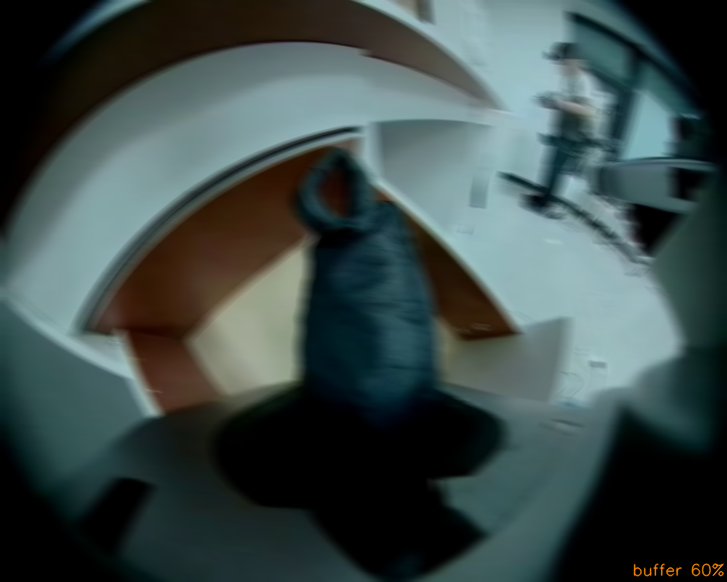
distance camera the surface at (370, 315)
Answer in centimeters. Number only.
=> 8.2
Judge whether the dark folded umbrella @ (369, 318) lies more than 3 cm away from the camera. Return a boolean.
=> true
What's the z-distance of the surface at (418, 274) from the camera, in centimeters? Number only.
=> 9.5
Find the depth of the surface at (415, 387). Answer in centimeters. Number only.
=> 7.6
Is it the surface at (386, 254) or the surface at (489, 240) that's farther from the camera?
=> surface at (489, 240)
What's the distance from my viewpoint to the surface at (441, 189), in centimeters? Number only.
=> 57.1
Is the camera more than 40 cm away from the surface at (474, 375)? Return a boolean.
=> false
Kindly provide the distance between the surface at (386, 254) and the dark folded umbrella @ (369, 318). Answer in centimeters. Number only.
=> 3.7
